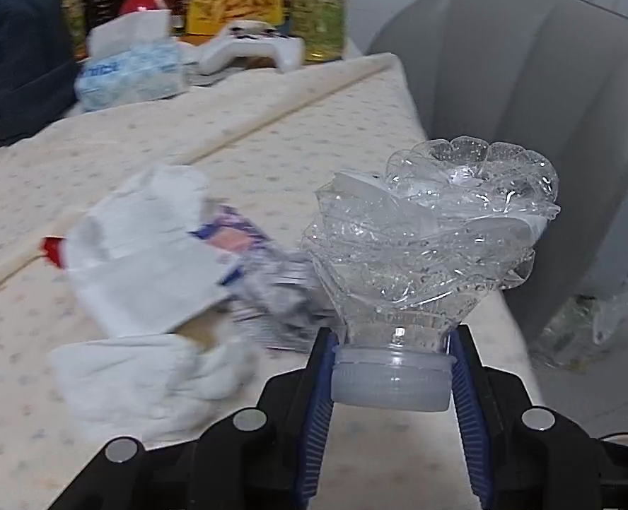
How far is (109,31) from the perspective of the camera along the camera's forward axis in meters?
0.443

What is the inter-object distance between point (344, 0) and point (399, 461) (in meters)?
0.608

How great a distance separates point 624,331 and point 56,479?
114.9cm

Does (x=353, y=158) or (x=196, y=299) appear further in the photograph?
(x=353, y=158)

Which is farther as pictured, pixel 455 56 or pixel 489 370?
pixel 455 56

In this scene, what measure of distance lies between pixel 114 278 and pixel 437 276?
176 millimetres

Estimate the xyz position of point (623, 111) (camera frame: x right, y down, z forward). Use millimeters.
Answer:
(351, -166, 387)

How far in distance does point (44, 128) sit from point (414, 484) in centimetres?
52.7

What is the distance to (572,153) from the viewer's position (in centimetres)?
46.9

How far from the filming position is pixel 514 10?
53.7 centimetres

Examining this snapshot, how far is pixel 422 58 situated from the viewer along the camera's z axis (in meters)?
0.631

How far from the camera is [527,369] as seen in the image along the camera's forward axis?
0.731 ft

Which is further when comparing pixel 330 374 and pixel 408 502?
pixel 408 502

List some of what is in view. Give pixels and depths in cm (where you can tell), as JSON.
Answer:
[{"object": "tissue pack", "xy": [130, 73], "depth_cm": 45.6}, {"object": "crushed clear plastic bottle", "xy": [434, 228]}, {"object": "printed wrapper", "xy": [243, 242]}, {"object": "cream tablecloth", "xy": [3, 342]}]

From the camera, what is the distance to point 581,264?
454mm

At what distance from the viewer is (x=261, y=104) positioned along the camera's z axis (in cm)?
44.4

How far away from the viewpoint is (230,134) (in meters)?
0.412

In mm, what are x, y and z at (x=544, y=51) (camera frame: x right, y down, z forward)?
(321, -294, 509)
